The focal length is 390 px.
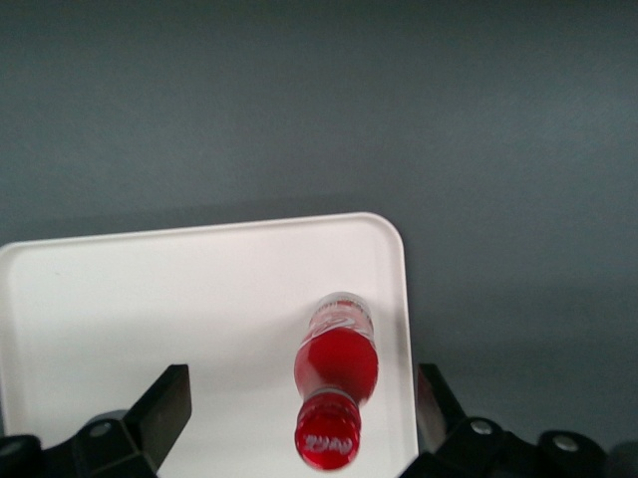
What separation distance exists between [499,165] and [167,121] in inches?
11.53

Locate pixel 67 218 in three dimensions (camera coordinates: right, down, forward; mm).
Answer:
(-235, -19, 349)

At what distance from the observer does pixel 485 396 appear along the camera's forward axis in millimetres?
339

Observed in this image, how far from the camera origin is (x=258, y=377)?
1.135 ft

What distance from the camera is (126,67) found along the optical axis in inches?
13.37

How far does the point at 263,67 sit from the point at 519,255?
27.6cm

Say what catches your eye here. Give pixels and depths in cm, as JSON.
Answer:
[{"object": "coke bottle", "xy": [336, 382], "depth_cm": 19.5}, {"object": "tray", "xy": [151, 310], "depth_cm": 34.8}]

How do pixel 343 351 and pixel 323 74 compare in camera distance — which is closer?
pixel 343 351

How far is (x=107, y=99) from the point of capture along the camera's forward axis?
0.34 meters

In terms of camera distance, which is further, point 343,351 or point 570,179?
point 570,179

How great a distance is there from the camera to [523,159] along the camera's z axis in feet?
1.07

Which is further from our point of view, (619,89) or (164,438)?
(619,89)

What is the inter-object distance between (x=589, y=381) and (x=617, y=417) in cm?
4.0

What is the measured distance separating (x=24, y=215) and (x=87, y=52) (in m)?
0.16

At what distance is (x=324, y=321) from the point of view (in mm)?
264

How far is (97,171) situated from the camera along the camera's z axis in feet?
1.13

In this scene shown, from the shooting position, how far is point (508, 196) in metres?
0.33

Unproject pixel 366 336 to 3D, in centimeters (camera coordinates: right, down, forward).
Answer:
(2.6, 5.9, 23.6)
